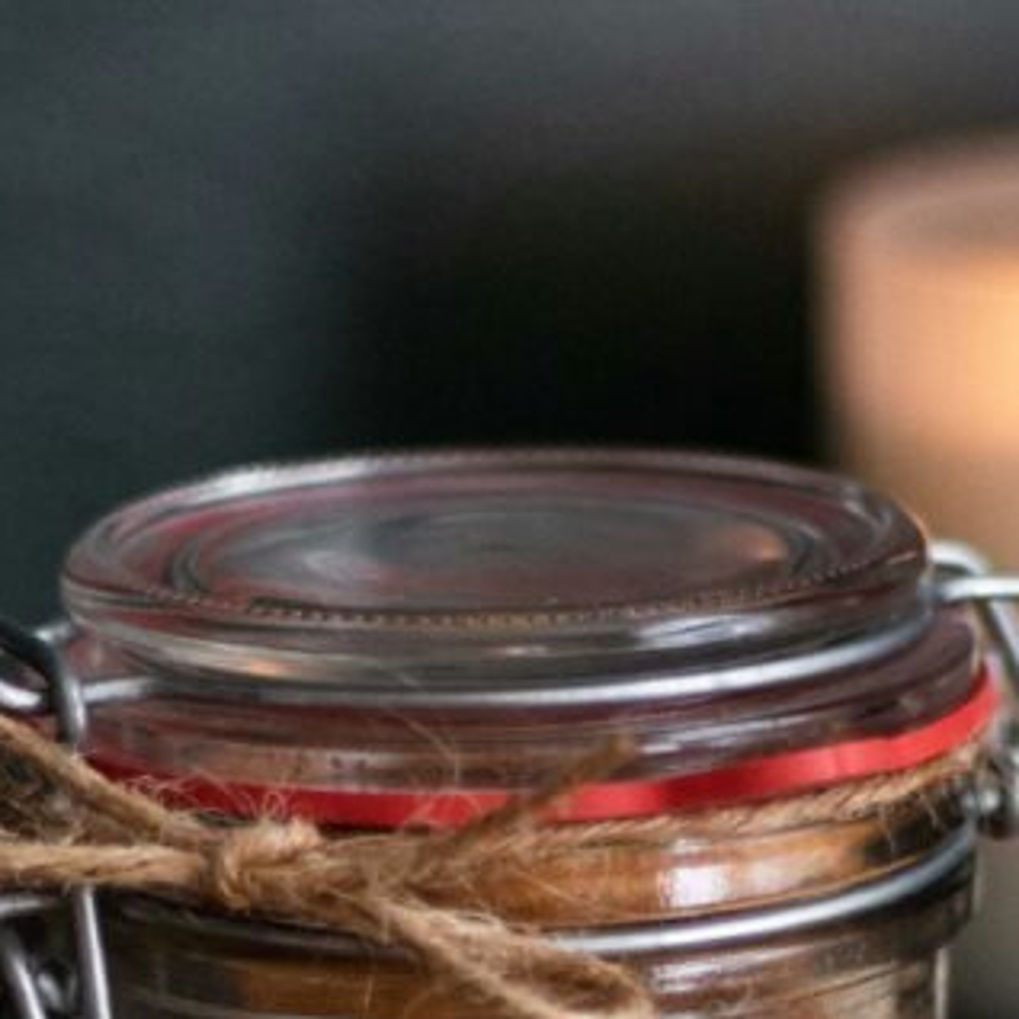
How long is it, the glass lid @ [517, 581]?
8.7 cm
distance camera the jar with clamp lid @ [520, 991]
63.4 cm
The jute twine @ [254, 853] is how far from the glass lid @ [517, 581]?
5.5 cm
